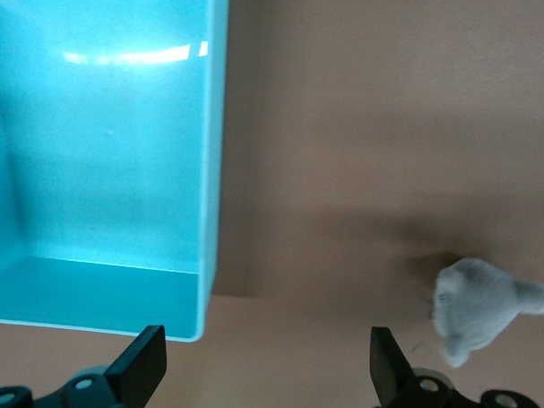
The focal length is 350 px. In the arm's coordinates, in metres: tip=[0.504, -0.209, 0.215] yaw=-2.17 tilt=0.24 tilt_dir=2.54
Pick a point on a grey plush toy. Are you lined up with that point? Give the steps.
Grey plush toy: at (479, 299)
Spot straight below the gripper: (279, 207)
Offset right in the picture ~ 0.205 m
Offset up in the picture ~ -0.090 m
Picture right, in the arm's axes = (cos(yaw), sin(yaw)) = (cos(-2.17), sin(-2.17)) = (-0.564, -0.826)
Picture up, in the arm's axes = (-sin(yaw), cos(yaw)) = (0.826, -0.564)
Move = offset right * picture right + offset up * picture up = 0.205 * (-0.564, -0.826) + (-0.090) * (0.826, -0.564) = (-0.190, -0.119) m
Target = tip + move = (0.504, -0.209) + (-0.190, -0.119) = (0.314, -0.328) m
Distance to move = sqrt((-0.190)**2 + (-0.119)**2) = 0.224 m
Lined up (within 0.02 m)? 0.224 >= 0.02, so no
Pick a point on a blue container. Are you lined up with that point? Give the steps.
Blue container: at (112, 81)
Spot straight below the gripper: (279, 207)
Offset right in the picture ~ -0.155 m
Offset up in the picture ~ 0.130 m
Picture right, in the arm's axes = (cos(yaw), sin(yaw)) = (cos(-2.17), sin(-2.17)) = (-0.564, -0.826)
Picture up, in the arm's axes = (-sin(yaw), cos(yaw)) = (0.826, -0.564)
Move = offset right * picture right + offset up * picture up = -0.155 * (-0.564, -0.826) + 0.130 * (0.826, -0.564) = (0.195, 0.055) m
Target = tip + move = (0.504, -0.209) + (0.195, 0.055) = (0.699, -0.154) m
Distance to move = sqrt(0.195**2 + 0.055**2) = 0.203 m
Lined up (within 0.02 m)? 0.203 >= 0.02, so no
